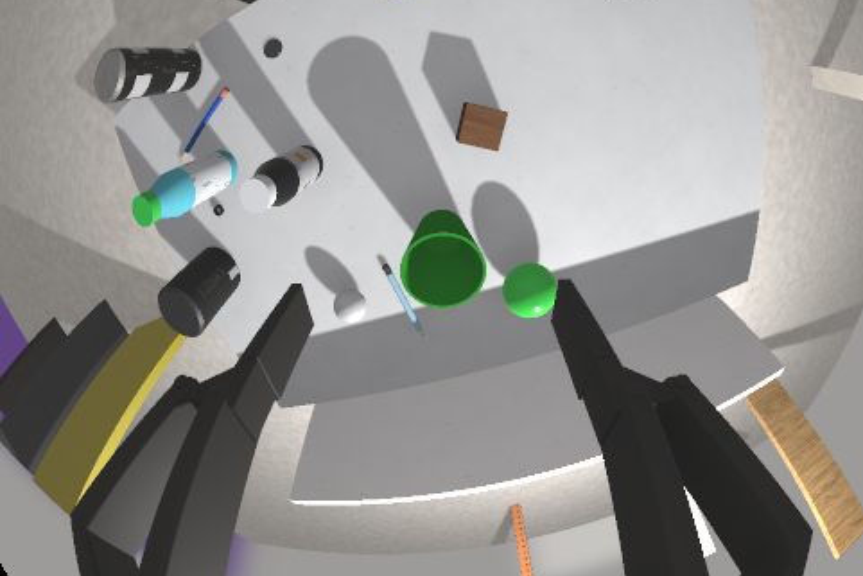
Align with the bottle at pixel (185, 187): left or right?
Left
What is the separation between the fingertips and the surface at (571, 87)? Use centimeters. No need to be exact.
32 centimeters
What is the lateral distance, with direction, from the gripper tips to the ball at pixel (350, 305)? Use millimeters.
114 millimeters to the left
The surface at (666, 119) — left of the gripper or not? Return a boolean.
False
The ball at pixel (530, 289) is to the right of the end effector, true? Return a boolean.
True
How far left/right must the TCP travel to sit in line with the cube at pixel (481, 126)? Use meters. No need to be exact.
0.04 meters to the right
